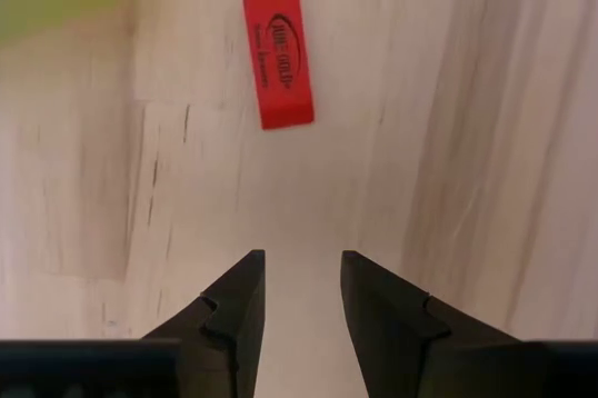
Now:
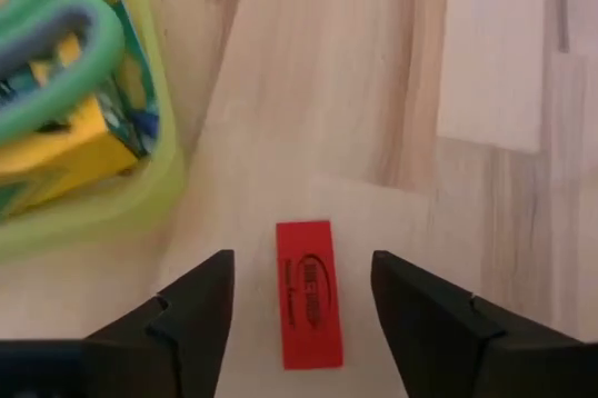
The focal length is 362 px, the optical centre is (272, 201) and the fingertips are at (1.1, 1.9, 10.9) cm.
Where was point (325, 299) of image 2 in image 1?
[295, 60]
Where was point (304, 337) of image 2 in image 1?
[278, 98]
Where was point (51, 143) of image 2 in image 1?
out of view
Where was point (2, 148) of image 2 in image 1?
out of view
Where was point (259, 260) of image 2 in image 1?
[229, 29]
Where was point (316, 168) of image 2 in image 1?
out of view
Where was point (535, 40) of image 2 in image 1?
out of view
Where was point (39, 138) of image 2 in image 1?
out of view
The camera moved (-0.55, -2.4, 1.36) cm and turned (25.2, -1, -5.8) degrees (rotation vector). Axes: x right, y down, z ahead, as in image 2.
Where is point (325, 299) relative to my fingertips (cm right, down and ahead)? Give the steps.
Same point in image 1: (295, 60)
Lens distortion: small
Without the rotation = (295, 60) rotated by (-25.2, 1, 5.8) degrees = (305, 229)
Disparity in y = 229 - 299 = -70 px
Pixels from centre = 229 - 201 = 28 px
Depth = (focal length · move down - pixels from centre · move ahead) / disparity = (362 · (-2.4) - 28 · 1.36) / (-70) = (-868.8 - 38.08) / (-70) = -906.88 / (-70) = 13.0 cm
Right of the camera = (x - centre x) · depth / focal length = (325 - 272) · 13.0 / 362 = 1.9 cm
Down from the camera = (y - centre y) · depth / focal length = (299 - 201) · 13.0 / 362 = 3.5 cm
Offset = (right, down, depth) - fingertips = (1.9, 3.5, 13.0) - (1.1, 1.9, 10.9) = (0.8, 1.6, 2.1) cm
If I closed now, would that point be between the fingertips? no
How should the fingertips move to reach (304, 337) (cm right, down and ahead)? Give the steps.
Same point in image 1: (278, 98)
Lens distortion: small
Without the rotation = (278, 98) rotated by (-25.2, 1, 5.8) degrees = (286, 262)
Disparity in y = 262 - 337 = -75 px
Pixels from centre = 262 - 201 = 61 px
Depth = (focal length · move down - pixels from centre · move ahead) / disparity = (362 · (-2.4) - 61 · 1.36) / (-75) = (-868.8 - 82.96) / (-75) = -951.76 / (-75) = 12.7 cm
Right of the camera = (x - centre x) · depth / focal length = (304 - 272) · 12.7 / 362 = 1.1 cm
Down from the camera = (y - centre y) · depth / focal length = (337 - 201) · 12.7 / 362 = 4.8 cm
Offset = (right, down, depth) - fingertips = (1.1, 4.8, 12.7) - (1.1, 1.9, 10.9) = (0.0, 2.9, 1.8) cm
If I closed now, would that point be between the fingertips? no
